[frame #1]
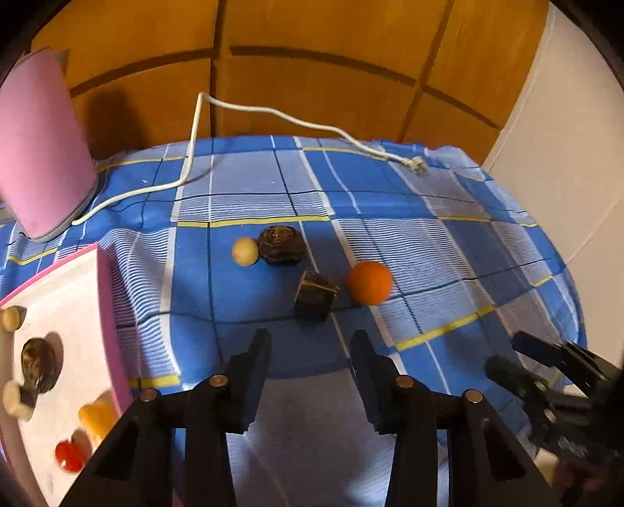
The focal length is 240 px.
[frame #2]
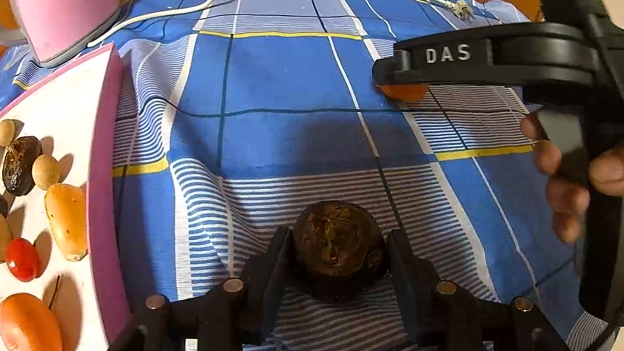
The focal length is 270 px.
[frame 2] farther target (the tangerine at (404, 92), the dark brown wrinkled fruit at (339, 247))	the tangerine
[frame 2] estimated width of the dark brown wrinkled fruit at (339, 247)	3.8 centimetres
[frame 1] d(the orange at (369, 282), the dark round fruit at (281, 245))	8.0 centimetres
